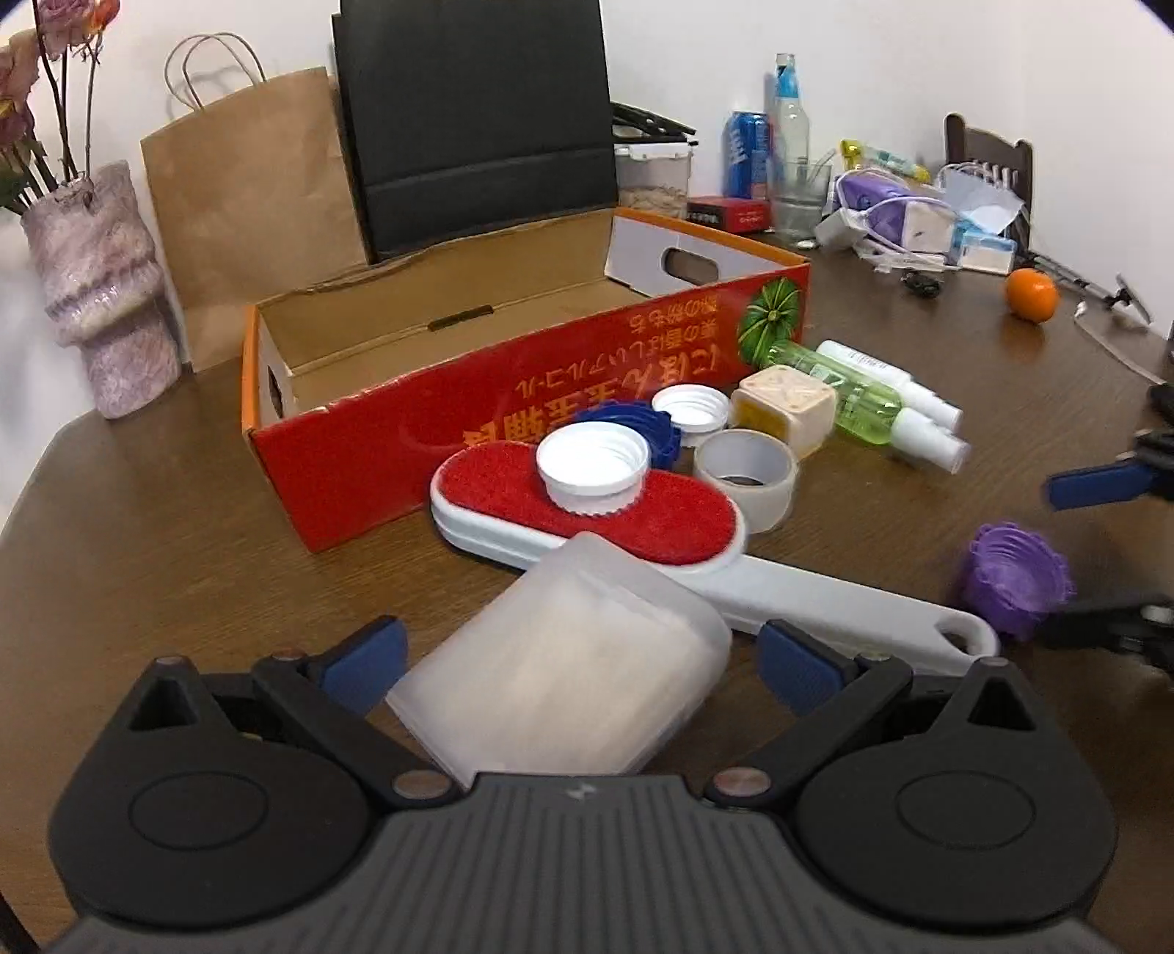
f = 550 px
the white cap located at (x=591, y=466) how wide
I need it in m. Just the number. 0.039
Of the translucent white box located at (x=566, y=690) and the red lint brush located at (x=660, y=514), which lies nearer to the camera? translucent white box
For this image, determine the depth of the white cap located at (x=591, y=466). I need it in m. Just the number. 0.192
